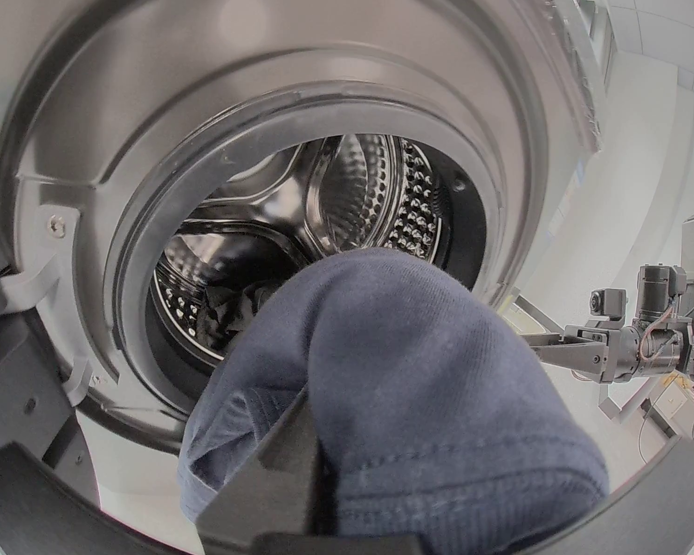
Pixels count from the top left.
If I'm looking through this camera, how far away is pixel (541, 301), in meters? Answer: 1.898 meters
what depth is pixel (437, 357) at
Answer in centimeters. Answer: 7.5 centimeters
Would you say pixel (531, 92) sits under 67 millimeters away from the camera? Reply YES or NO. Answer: NO
